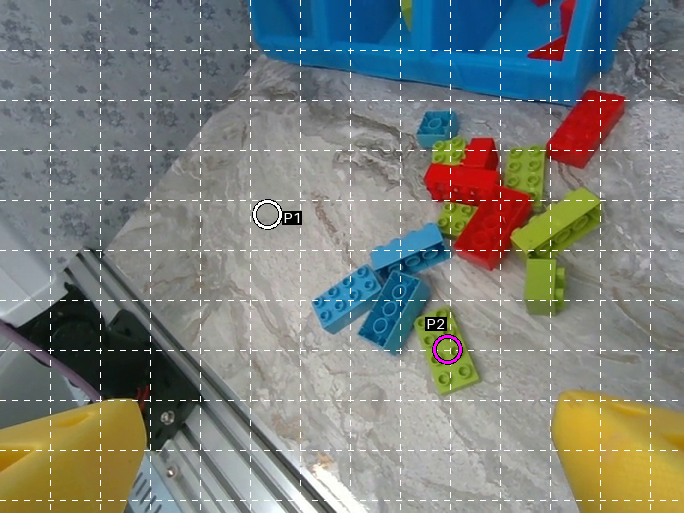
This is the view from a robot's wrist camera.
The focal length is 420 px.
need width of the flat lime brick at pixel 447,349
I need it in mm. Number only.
33

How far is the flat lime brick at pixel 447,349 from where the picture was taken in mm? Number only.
320

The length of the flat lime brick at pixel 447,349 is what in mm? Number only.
64

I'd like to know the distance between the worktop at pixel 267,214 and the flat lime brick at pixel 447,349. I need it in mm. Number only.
279

